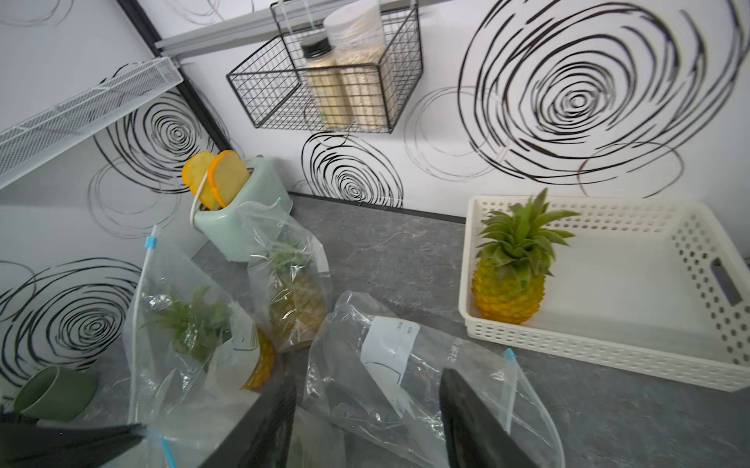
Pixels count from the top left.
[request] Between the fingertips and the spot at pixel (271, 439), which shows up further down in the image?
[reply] The spot at pixel (271, 439)
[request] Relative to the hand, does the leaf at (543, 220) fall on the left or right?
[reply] Right
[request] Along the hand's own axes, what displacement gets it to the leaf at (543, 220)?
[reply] Right: 206mm, down: 38mm and forward: 223mm
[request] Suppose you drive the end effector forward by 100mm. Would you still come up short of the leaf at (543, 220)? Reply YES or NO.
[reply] YES
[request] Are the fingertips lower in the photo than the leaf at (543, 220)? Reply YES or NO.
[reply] YES
